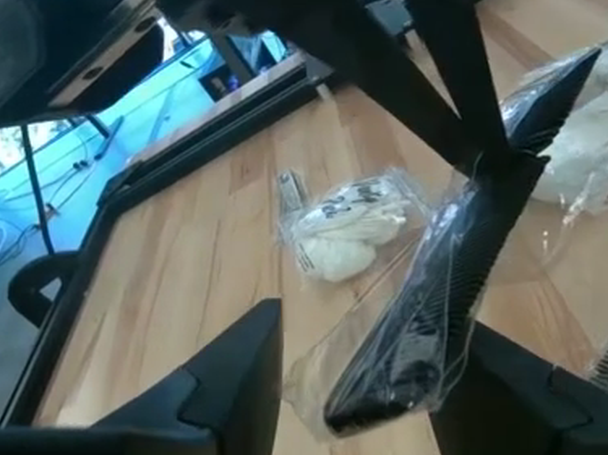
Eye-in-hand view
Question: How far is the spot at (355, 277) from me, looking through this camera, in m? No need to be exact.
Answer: Around 0.34 m.

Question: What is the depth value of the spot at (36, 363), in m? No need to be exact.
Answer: Roughly 0.48 m from the viewpoint.

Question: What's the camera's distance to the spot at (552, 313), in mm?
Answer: Roughly 244 mm from the viewpoint.

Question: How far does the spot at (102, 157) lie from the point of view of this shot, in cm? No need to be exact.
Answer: Its depth is about 417 cm.

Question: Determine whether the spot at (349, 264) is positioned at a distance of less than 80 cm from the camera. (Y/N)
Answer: Y

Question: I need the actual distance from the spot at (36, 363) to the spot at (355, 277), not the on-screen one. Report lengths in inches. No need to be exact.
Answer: Around 13 in, point to point.

